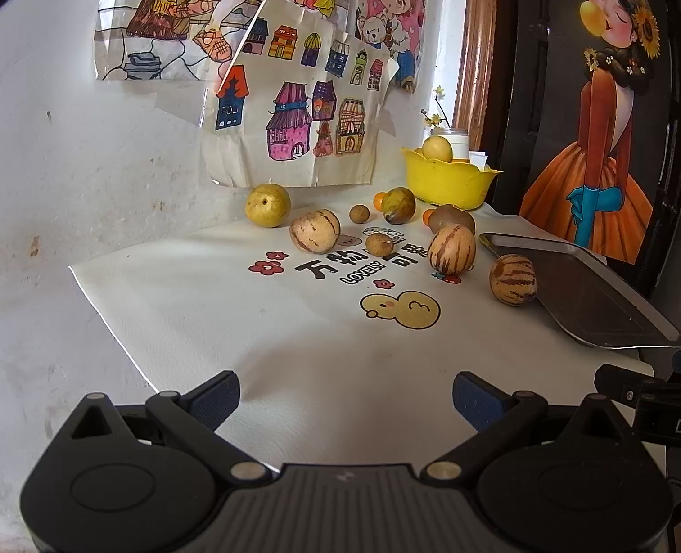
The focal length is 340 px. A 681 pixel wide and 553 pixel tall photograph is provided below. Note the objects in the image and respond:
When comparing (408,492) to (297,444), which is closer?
(408,492)

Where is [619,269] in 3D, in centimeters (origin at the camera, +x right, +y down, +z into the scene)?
(104.9, -4.2, 93.4)

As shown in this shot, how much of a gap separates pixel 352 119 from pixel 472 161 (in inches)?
11.46

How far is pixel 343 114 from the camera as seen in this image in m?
0.499

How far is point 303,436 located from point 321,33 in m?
0.484

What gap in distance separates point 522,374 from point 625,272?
3.990 feet

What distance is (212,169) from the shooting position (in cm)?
34.4

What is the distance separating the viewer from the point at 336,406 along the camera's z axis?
0.531 ft

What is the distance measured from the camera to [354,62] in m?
0.464

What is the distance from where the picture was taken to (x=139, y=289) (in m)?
0.234

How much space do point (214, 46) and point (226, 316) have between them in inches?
11.73

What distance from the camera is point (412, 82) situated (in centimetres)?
62.9

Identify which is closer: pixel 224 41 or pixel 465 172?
pixel 224 41

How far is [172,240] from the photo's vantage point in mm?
327

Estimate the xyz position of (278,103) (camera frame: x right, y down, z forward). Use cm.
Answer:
(-8.1, -22.6, 39.0)

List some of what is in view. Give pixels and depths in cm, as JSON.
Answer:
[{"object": "white cloth", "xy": [234, 323], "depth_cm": 21.5}]

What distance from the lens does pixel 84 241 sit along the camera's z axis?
259 millimetres

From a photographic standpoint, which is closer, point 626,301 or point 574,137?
point 626,301
